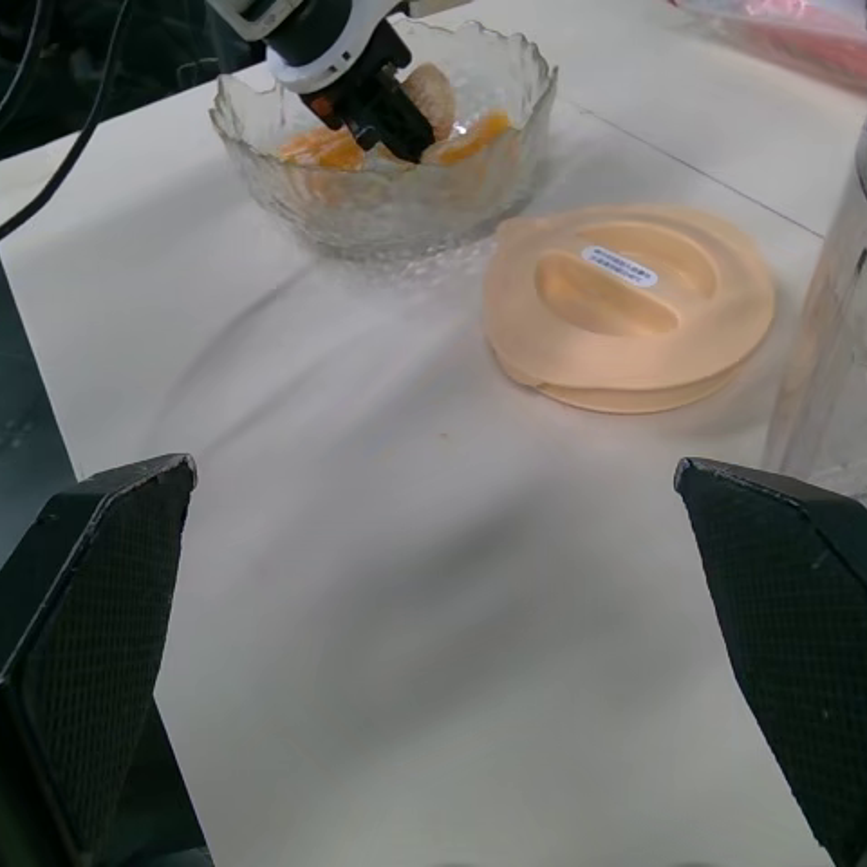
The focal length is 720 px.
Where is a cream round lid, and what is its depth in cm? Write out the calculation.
Pixel: (634, 307)
Endpoints: (484, 308), (773, 308)
Size in pixels = 773 - 484 = 289 px
True size ≈ 13.1 cm
Depth = focal length × true size / size in pixels = 720 × 13.1 / 289 = 32.6 cm
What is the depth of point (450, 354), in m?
0.34
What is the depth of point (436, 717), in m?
0.23
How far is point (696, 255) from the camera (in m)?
0.34
